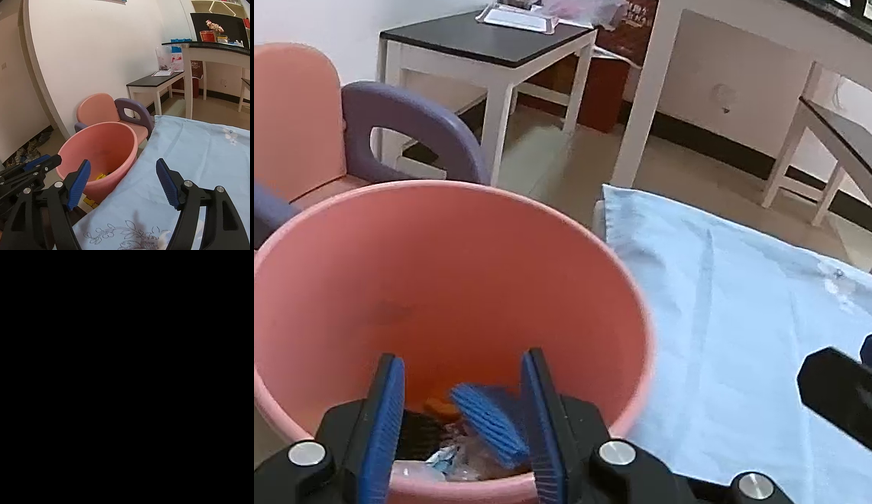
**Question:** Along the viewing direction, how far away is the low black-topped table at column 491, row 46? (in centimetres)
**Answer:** 94.0

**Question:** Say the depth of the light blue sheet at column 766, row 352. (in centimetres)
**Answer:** 32.3

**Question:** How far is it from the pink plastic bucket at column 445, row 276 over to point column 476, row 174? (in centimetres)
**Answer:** 38.5

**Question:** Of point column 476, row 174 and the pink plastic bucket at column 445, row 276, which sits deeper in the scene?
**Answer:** point column 476, row 174

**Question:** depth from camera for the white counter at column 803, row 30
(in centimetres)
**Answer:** 64.6

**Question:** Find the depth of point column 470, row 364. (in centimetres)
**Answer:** 38.2

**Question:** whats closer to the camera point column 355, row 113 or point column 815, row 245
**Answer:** point column 355, row 113

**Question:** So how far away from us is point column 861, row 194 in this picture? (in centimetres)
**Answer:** 187.7

